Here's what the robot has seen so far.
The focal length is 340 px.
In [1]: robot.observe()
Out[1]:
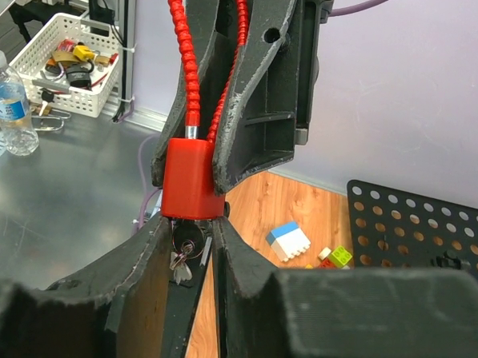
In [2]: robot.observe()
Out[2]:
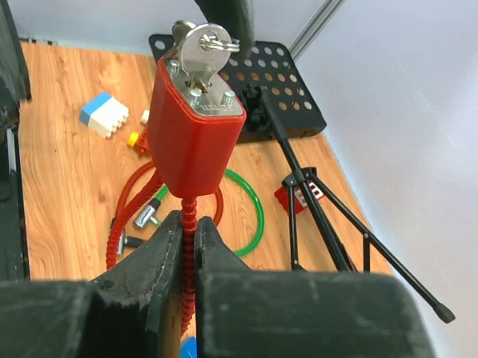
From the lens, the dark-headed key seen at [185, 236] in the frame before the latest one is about 5 inches away.
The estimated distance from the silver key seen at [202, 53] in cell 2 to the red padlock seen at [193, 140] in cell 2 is 1 inch.
